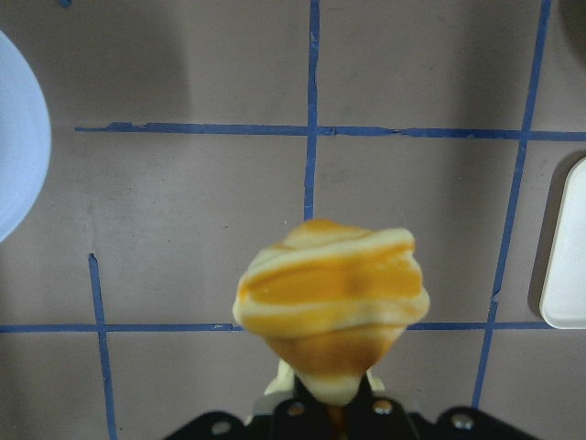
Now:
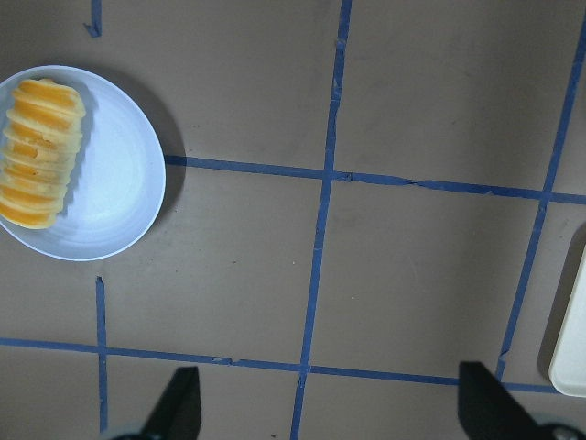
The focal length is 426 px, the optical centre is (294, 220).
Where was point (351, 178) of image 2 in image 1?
[335, 132]
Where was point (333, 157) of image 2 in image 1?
[316, 112]
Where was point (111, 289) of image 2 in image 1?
[104, 265]
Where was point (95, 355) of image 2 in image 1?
[95, 333]
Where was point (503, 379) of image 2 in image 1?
[496, 320]
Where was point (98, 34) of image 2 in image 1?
[69, 3]
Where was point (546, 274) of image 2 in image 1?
[530, 212]
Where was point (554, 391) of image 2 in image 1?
[547, 327]
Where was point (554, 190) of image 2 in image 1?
[532, 128]
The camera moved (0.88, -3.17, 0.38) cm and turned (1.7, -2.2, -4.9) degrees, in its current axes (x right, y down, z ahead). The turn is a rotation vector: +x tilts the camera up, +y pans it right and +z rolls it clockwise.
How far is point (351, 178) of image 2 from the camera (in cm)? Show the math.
Same point in image 1: (335, 132)
Lens distortion: small
Corrected for the turn = (335, 132) rotated by (-1.7, 2.2, 4.9) degrees = (358, 149)
Parallax in y = 149 - 178 = -29 px
Pixels from centre = 149 - 220 = -71 px
Depth = (focal length * move down - pixels from centre * move ahead) / parallax = (426 * (-3.17) - (-71) * 0.38) / (-29) = (-1350.42 - (-26.98)) / (-29) = -1323.44 / (-29) = 45.6 cm
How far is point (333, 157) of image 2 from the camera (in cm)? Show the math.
Same point in image 1: (316, 112)
Lens distortion: small
Corrected for the turn = (316, 112) rotated by (-1.7, 2.2, 4.9) degrees = (341, 128)
Parallax in y = 128 - 157 = -29 px
Pixels from centre = 128 - 220 = -92 px
Depth = (focal length * move down - pixels from centre * move ahead) / parallax = (426 * (-3.17) - (-92) * 0.38) / (-29) = (-1350.42 - (-34.96)) / (-29) = -1315.46 / (-29) = 45.4 cm
